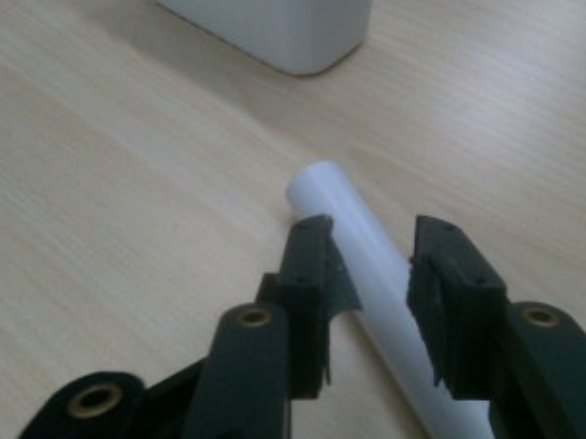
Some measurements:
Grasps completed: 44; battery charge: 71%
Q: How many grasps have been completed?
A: 44 grasps
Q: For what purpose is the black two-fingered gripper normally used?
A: It is normally used to grasp and hold objects.
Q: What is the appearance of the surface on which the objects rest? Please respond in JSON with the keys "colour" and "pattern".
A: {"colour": "light beige", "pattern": "wood grain"}
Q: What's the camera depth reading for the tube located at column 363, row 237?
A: 14.5 cm
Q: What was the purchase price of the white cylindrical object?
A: The photo cannot show its price.
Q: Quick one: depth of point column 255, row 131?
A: 20.9 cm
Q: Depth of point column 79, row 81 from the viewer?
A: 22.9 cm
